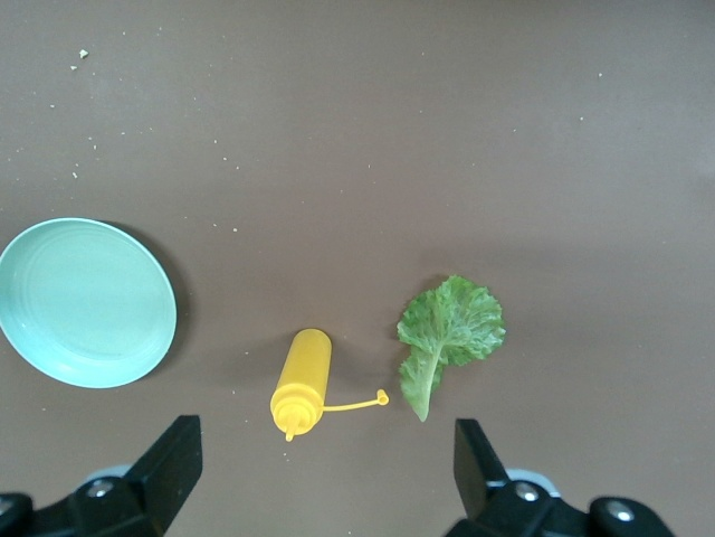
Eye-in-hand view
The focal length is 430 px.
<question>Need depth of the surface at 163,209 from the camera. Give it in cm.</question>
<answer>The surface at 163,209 lies at roughly 47.6 centimeters from the camera.</answer>
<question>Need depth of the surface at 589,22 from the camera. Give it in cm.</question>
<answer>The surface at 589,22 lies at roughly 43.9 centimeters from the camera.</answer>
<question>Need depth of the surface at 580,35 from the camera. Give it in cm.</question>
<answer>The surface at 580,35 lies at roughly 44.2 centimeters from the camera.</answer>
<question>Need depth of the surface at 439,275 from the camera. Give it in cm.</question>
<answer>The surface at 439,275 lies at roughly 50.2 centimeters from the camera.</answer>
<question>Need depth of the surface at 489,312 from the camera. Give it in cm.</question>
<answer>The surface at 489,312 lies at roughly 50.2 centimeters from the camera.</answer>
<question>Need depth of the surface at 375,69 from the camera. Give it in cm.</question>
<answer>The surface at 375,69 lies at roughly 44.5 centimeters from the camera.</answer>
